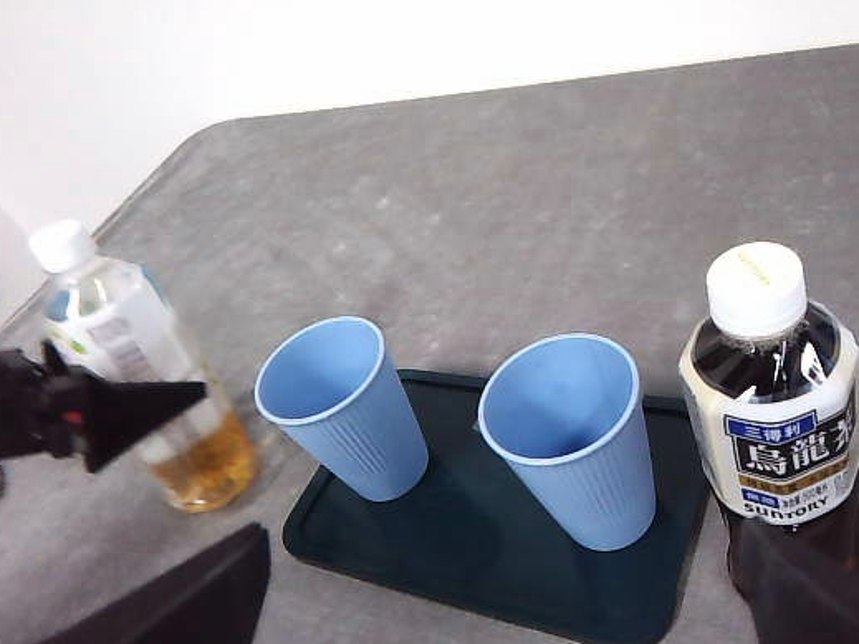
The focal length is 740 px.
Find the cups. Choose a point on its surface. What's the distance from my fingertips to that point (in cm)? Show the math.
Where the fingertips would meet: at (510, 544), depth ≈ 12.3 cm
Cups: at (345, 404), depth ≈ 41.4 cm
Ahead = object depth - fingertip depth = 41.4 - 12.3 = 29.1 cm
Right of the fingertips ≈ -9.0 cm
Down from the fingertips ≈ -0.8 cm
Straight-line distance = √(ahead² + right² + down²) = √(29.1² + (-9.0)² + (-0.8)²) = 30.5 cm
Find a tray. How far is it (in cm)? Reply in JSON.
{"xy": [460, 535], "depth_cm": 45.7}
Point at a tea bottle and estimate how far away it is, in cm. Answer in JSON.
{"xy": [209, 464], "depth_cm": 51.1}
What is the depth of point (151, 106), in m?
1.04
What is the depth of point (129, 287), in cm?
43.8
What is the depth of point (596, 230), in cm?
61.5
